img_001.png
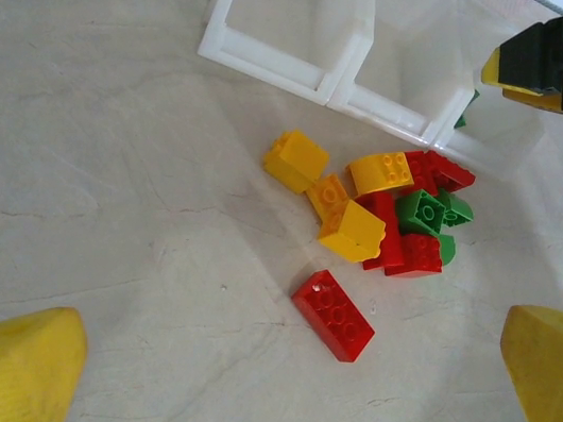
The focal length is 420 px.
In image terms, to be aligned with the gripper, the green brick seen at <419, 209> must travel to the left.
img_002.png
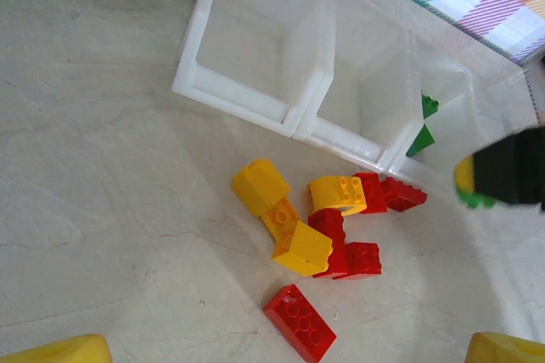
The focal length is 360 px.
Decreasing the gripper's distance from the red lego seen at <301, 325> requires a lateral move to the right.
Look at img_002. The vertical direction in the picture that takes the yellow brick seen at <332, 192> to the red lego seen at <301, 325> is down.
